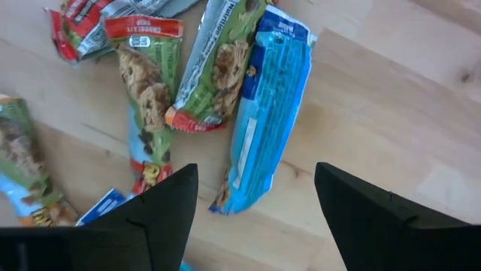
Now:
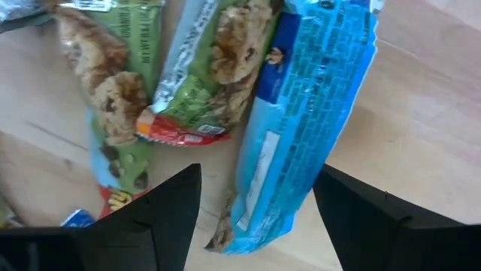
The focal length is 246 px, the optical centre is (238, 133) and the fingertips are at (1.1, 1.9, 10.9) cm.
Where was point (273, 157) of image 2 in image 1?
[254, 135]
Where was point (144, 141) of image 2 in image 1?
[169, 129]
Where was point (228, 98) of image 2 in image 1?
[223, 98]
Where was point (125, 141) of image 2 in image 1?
[157, 128]
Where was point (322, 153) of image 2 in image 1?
[285, 129]
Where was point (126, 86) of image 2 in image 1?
[158, 92]
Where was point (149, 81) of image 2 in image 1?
[172, 89]
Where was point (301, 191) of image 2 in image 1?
[275, 155]
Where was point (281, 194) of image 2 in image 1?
[260, 159]
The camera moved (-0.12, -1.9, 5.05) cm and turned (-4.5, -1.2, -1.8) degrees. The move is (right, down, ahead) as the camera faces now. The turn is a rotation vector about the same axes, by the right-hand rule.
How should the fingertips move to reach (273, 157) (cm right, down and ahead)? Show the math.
In image 1: (254, 135)
Lens distortion: small
Corrected for the turn = (254, 135) rotated by (4.5, 1.2, 1.8) degrees = (259, 116)
Disparity in y = 116 - 157 = -41 px
Pixels from centre = 116 - 133 = -17 px
Depth = (focal length × move down - pixels from centre × move ahead) / disparity = (246 × (-1.9) - (-17) × 5.05) / (-41) = (-467.4 - (-85.85)) / (-41) = -381.55 / (-41) = 9.3 cm
Right of the camera = (x - centre x) × depth / focal length = (273 - 238) × 9.3 / 246 = 1.3 cm
Down from the camera = (y - centre y) × depth / focal length = (157 - 133) × 9.3 / 246 = 0.9 cm
From the fingertips = (right, down, depth) - fingertips = (1.3, 0.9, 9.3) - (1.1, 1.9, 10.9) = (0.2, -1.0, -1.6) cm
Between the fingers? maybe
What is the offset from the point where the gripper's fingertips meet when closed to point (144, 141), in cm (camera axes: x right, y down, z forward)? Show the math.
In image 1: (169, 129)
Lens distortion: small
Corrected for the turn = (169, 129) rotated by (4.5, 1.2, 1.8) degrees = (175, 108)
Disparity in y = 108 - 141 = -33 px
Pixels from centre = 108 - 133 = -25 px
Depth = (focal length × move down - pixels from centre × move ahead) / disparity = (246 × (-1.9) - (-25) × 5.05) / (-33) = (-467.4 - (-126.25)) / (-33) = -341.15 / (-33) = 10.3 cm
Right of the camera = (x - centre x) × depth / focal length = (144 - 238) × 10.3 / 246 = -3.9 cm
Down from the camera = (y - centre y) × depth / focal length = (141 - 133) × 10.3 / 246 = 0.3 cm
From the fingertips = (right, down, depth) - fingertips = (-3.9, 0.3, 10.3) - (1.1, 1.9, 10.9) = (-5.0, -1.6, -0.6) cm
Between the fingers? no
